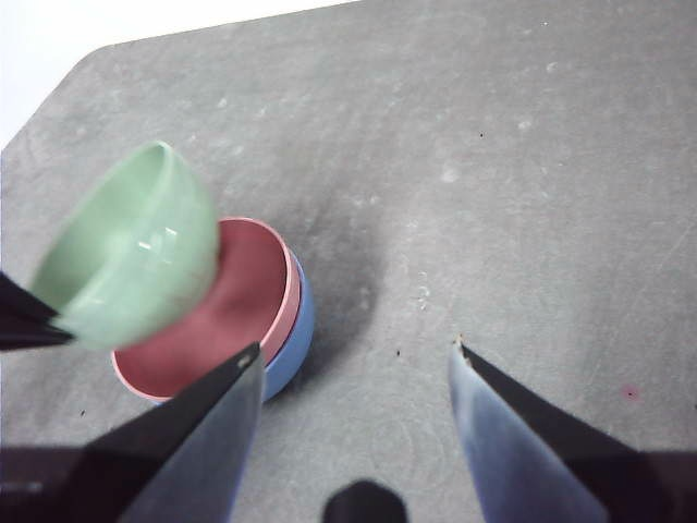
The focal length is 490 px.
Is the green bowl at (125, 255) positioned to the left or right of the gripper in this frame?
Answer: left
Is the red bowl at (206, 323) on the left or right of the gripper as seen in the photo?
Answer: left
How far forward must the end effector still travel before its fingertips draw even with the green bowl at (125, 255) in mm?
Answer: around 139 mm
